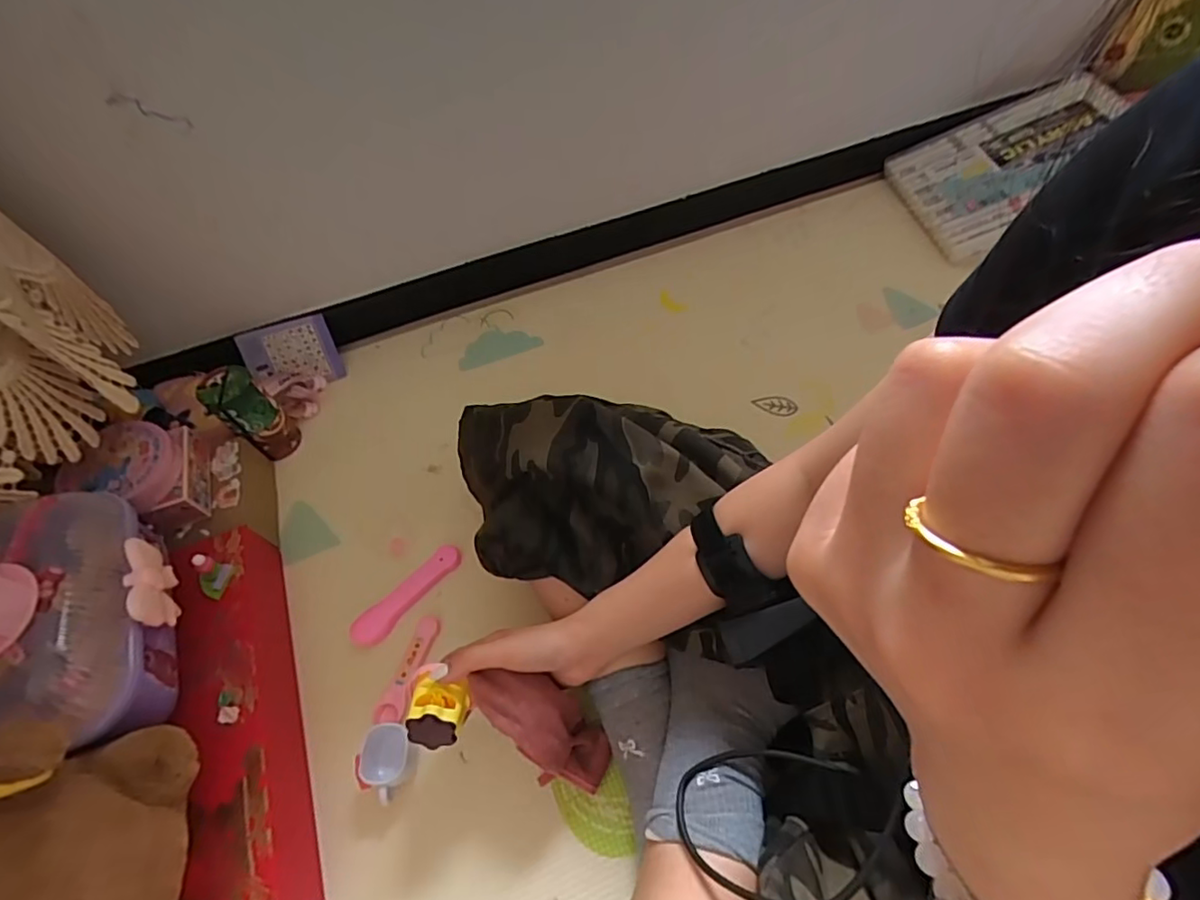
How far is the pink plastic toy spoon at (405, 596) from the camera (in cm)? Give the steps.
Opposite edges: (354, 644), (454, 546)
Physical span parallel to the image plane ~ 14.3 cm
Span in pixels = sqrt((454 - 354)**2 + (644 - 546)**2) = 140 px
Focal length ~ 570 px
Distance = focal length * physical span / span in pixels = 570 * 14.3 / 140 = 58.2 cm
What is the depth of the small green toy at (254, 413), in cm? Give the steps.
Opposite edges: (208, 373), (288, 456)
Physical span parallel to the image plane ~ 13.4 cm
Span in pixels = sqrt((288 - 208)**2 + (456 - 373)**2) = 115 px
Distance = focal length * physical span / span in pixels = 570 * 13.4 / 115 = 66.4 cm
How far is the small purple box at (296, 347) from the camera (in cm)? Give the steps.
Opposite edges: (237, 347), (337, 348)
Physical span parallel to the image plane ~ 13.1 cm
Span in pixels = sqrt((337 - 237)**2 + (348 - 347)**2) = 100 px
Distance = focal length * physical span / span in pixels = 570 * 13.1 / 100 = 74.7 cm
